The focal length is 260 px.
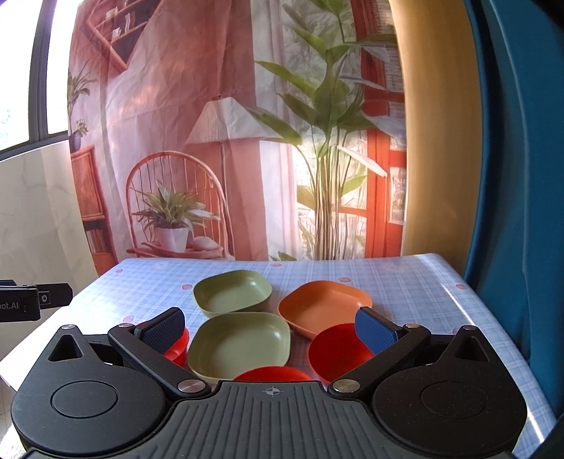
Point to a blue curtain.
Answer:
[522, 176]

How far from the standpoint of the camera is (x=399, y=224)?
2.137 feet

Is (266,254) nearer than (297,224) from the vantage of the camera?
No

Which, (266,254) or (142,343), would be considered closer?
(142,343)

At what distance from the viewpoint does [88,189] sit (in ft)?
2.935

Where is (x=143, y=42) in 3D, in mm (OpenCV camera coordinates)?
(-420, -679, 609)

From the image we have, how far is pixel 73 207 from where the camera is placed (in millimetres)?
1031

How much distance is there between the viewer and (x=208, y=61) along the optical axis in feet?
1.985

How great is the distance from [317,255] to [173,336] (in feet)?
2.222

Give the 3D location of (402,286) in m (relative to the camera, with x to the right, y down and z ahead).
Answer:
(0.281, 0.082, 0.511)

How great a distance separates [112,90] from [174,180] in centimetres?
44.5

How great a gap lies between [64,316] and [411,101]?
103.0cm

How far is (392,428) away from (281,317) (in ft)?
1.222

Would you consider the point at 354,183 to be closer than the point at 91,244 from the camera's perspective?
Yes

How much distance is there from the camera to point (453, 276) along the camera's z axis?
1.660ft

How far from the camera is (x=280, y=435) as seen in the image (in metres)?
0.043

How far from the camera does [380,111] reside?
56.1cm

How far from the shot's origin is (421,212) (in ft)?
2.183
